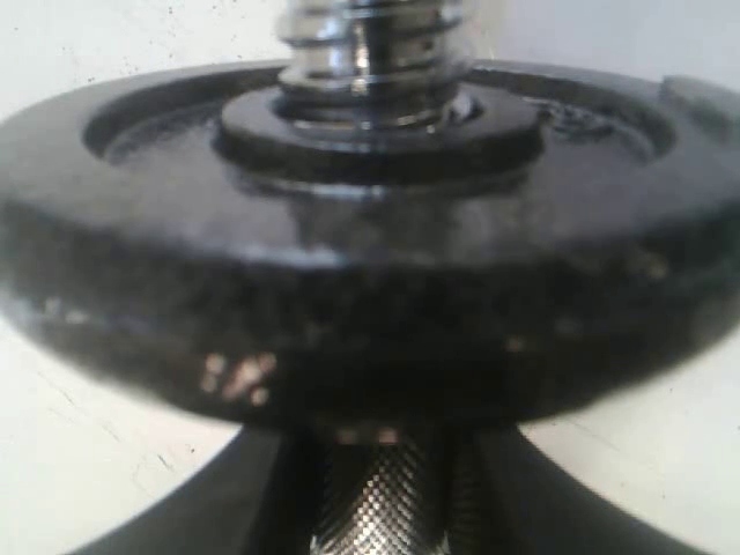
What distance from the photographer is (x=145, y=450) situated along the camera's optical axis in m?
0.197

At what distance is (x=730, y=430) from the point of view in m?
0.169

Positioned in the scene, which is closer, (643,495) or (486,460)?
(486,460)

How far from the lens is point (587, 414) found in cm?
17.4

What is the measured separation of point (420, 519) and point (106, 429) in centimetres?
15.1

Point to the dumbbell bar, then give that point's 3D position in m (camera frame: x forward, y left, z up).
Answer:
[394, 509], at (0.084, -0.004, -0.038)

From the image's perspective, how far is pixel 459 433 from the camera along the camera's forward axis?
0.289 ft

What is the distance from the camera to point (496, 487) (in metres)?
0.073

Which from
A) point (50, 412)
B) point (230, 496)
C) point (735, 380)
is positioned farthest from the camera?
point (50, 412)

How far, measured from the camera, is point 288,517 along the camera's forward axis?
0.075 metres

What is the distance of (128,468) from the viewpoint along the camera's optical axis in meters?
0.198

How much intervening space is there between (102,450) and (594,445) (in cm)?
16.3

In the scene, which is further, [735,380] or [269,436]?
[735,380]

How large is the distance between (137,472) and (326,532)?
13.7 centimetres

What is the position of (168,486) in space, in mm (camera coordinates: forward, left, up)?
(196, 68, -80)

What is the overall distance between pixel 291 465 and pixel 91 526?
163 mm

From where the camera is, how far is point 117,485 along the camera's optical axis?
0.199 meters

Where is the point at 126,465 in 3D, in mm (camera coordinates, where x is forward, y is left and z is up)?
(198, 83, -74)
